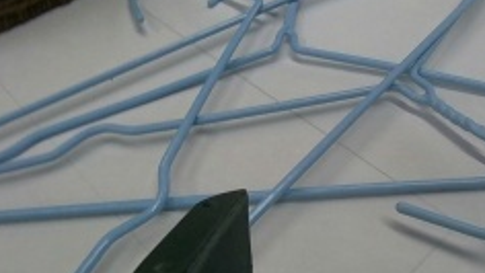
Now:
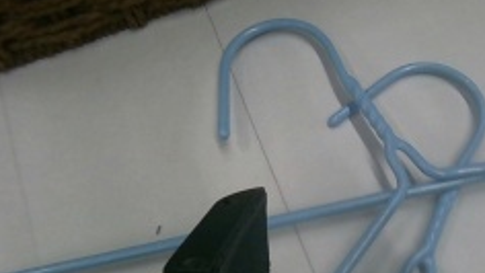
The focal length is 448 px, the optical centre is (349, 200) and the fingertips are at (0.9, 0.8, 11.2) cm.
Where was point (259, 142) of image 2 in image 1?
[167, 25]
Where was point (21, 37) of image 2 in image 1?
out of view
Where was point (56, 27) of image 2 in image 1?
[9, 1]
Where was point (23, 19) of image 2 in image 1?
out of view
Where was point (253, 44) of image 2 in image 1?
out of view
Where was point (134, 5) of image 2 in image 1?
out of view
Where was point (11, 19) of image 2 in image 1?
out of view
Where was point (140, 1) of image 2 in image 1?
out of view
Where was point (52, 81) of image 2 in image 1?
[13, 42]
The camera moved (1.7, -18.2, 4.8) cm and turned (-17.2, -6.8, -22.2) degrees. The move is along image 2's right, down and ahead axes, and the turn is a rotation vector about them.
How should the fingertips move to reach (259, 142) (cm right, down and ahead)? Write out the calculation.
Match in image 1: (167, 25)
Lens distortion: small
Without the rotation = (167, 25) rotated by (17.2, 6.8, 22.2) degrees = (315, -204)
Parallax in y = -204 − 142 = -346 px
Pixels from centre = -204 − 200 = -404 px
Depth = (focal length × move down − pixels from centre × move ahead) ÷ parallax = (448 × (-18.2) − (-404) × 4.8) ÷ (-346) = (-8153.6 − (-1939.2)) ÷ (-346) = -6214.4 ÷ (-346) = 18.0 cm
Right of the camera = (x − centre x) × depth ÷ focal length = (259 − 349) × 18.0 ÷ 448 = -3.6 cm
Down from the camera = (y − centre y) × depth ÷ focal length = (142 − 200) × 18.0 ÷ 448 = -2.3 cm
Offset = (right, down, depth) − fingertips = (-3.6, -2.3, 18.0) − (0.9, 0.8, 11.2) = (-4.5, -3.1, 6.8) cm
Between the fingers? no
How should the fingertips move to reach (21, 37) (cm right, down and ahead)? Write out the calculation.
Match in image 1: out of view, so can't triangulate
Estimated depth ≈ 17.3 cm
Right of the camera ≈ -12.8 cm
Down from the camera ≈ -6.4 cm
Offset = (right, down, depth) − fingertips = (-12.8, -6.4, 17.3) − (0.9, 0.8, 11.2) = (-13.7, -7.2, 6.1) cm
Between the fingers? no
